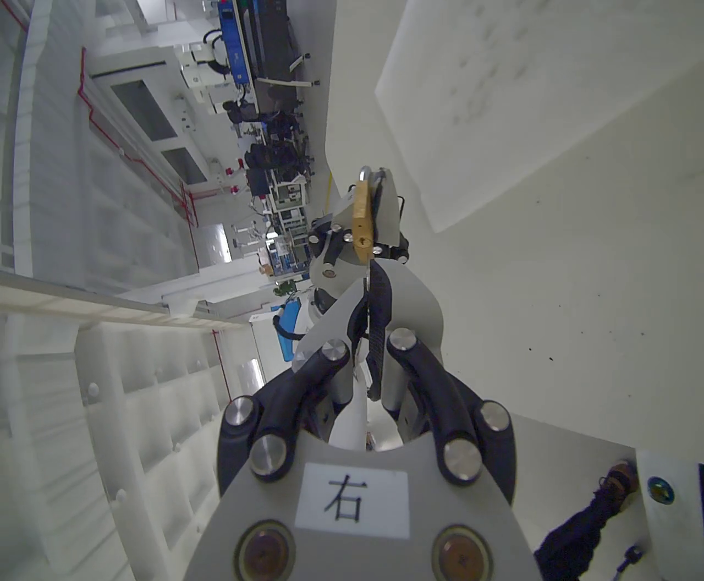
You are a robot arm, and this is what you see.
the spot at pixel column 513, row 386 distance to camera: 0.268 m.
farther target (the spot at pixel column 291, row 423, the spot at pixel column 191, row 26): The spot at pixel column 191, row 26.
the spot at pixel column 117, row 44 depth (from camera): 3.368 m.
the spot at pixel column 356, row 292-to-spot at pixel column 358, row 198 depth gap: 0.048 m.
